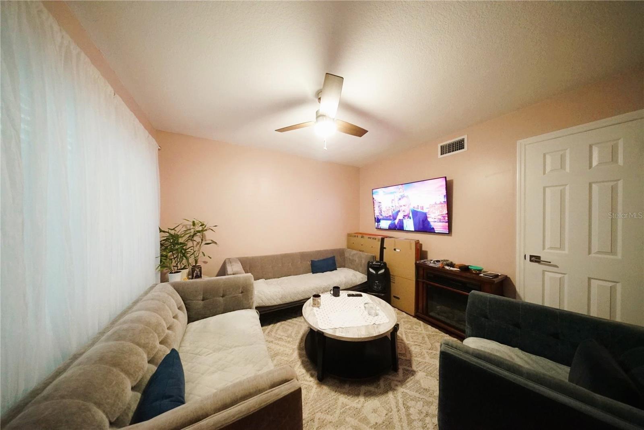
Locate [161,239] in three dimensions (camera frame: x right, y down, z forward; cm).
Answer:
(-212, 33, 245)

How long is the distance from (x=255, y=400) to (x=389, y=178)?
3.37 m

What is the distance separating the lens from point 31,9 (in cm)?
74

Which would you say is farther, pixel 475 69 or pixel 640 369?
pixel 475 69

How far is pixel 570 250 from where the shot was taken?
5.58 ft

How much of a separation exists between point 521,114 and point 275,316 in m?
3.82

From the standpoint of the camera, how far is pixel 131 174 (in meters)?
1.57

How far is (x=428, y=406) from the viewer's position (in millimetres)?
1352

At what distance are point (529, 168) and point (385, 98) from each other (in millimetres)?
1673

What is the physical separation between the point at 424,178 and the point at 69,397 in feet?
11.6

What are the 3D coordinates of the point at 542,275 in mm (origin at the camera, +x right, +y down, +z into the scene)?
(2217, 604, 1855)

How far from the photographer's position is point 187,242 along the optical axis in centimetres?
256

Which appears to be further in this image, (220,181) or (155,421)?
(220,181)

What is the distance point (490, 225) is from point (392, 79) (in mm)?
2027

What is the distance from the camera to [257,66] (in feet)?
4.57

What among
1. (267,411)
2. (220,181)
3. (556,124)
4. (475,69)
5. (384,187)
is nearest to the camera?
(267,411)

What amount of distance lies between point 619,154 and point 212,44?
3.22m

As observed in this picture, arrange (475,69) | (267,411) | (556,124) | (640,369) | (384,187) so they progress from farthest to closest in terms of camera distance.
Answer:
(384,187), (556,124), (475,69), (640,369), (267,411)

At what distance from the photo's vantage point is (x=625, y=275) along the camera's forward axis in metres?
1.48

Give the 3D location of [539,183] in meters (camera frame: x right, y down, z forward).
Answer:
(2.19, -0.32, 1.86)

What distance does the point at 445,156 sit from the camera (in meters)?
2.62

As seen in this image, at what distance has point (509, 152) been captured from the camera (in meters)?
2.06

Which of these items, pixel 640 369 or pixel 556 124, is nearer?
pixel 640 369
